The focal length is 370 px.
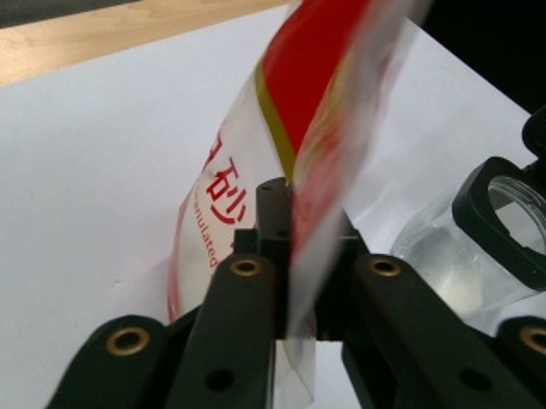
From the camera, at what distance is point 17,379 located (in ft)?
0.54

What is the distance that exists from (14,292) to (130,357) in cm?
17.2

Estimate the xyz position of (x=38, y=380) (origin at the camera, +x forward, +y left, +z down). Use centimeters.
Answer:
(16.8, 11.1, 8.3)

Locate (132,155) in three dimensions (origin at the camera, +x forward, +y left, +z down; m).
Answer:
(0.251, 0.097, -0.034)

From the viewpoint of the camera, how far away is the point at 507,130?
44.4 cm

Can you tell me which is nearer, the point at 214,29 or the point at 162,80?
the point at 162,80

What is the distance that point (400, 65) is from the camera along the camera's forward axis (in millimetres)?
438

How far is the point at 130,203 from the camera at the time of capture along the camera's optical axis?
0.23 m

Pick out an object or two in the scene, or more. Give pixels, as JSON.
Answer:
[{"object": "film", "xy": [302, 256]}]

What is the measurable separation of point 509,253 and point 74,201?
0.25m

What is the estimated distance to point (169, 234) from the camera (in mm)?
231

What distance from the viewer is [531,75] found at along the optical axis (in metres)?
0.91

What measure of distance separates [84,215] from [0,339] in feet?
0.25

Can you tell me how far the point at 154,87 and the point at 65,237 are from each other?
0.14 metres

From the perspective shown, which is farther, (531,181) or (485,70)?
(485,70)

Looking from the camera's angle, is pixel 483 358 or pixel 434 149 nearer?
pixel 483 358

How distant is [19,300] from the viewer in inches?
7.16

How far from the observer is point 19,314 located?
0.587 feet
